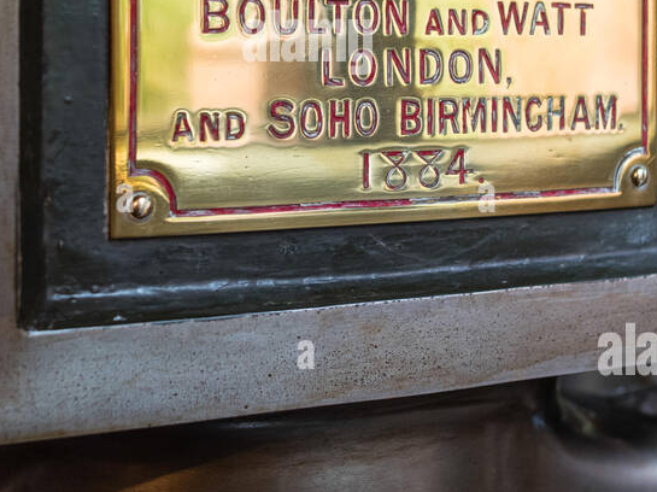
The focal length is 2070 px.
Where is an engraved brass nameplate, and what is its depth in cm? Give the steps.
Pixel: (376, 42)
Edges: (113, 42), (653, 42)
Apparent size = 653 - 113 = 540 px
Physical size ~ 24.0 cm
Depth = focal length * physical size / apparent size = 2070 * 24.0 / 540 = 92.0 cm
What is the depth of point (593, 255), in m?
0.986
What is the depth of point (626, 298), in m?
0.974
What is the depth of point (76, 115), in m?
0.864
